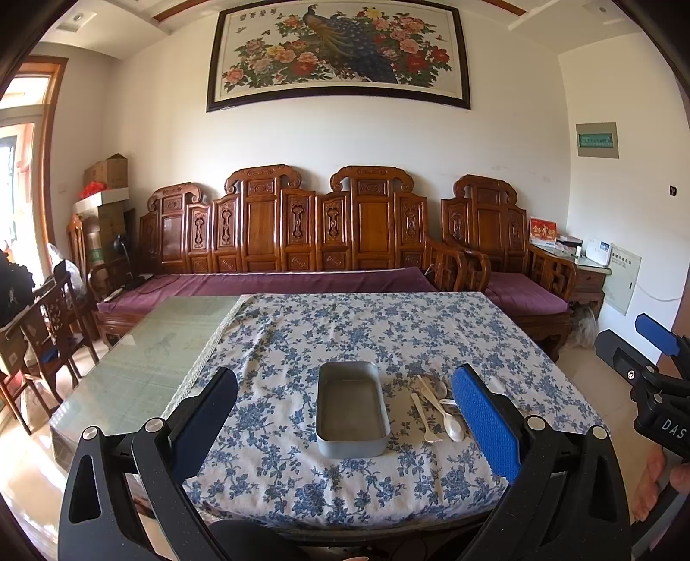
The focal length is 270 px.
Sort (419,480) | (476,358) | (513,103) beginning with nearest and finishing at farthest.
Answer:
(419,480), (476,358), (513,103)

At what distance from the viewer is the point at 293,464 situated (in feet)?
1.227

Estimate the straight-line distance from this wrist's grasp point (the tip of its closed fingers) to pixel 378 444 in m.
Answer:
0.324

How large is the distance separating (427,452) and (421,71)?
1.998 metres

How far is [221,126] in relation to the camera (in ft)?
4.627

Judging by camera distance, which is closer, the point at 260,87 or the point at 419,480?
the point at 419,480

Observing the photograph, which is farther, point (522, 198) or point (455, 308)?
point (522, 198)

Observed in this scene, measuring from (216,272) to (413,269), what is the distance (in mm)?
1282

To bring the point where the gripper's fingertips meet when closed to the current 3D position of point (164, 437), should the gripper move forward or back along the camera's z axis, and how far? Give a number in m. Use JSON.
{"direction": "back", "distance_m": 0.070}

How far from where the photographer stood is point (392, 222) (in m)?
1.591

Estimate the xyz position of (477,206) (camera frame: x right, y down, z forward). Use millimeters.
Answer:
(897, -591, 1563)

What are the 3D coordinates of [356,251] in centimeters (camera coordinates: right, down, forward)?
(7.2, -26.1, 162.4)

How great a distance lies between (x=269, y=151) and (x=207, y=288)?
0.952 m

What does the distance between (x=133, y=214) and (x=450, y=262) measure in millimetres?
2291

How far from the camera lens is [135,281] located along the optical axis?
142.0 centimetres

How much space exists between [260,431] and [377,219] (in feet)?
4.635

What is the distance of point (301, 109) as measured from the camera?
1.398 meters

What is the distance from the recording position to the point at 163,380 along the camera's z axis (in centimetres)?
52.8

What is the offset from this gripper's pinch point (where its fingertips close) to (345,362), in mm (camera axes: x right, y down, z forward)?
(2, 114, 429)

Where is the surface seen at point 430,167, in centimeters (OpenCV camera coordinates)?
(56.5, -83.1, 154.1)

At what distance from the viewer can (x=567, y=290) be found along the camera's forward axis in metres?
1.180

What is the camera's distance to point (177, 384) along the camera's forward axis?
525 mm

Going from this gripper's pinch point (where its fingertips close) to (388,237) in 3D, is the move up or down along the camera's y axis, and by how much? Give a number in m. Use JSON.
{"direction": "up", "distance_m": 0.380}

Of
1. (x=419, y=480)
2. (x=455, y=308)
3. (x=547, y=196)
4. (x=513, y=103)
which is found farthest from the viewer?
(x=547, y=196)

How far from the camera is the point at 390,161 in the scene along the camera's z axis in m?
1.536

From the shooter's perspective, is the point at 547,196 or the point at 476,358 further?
the point at 547,196

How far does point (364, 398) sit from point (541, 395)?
17.04 inches
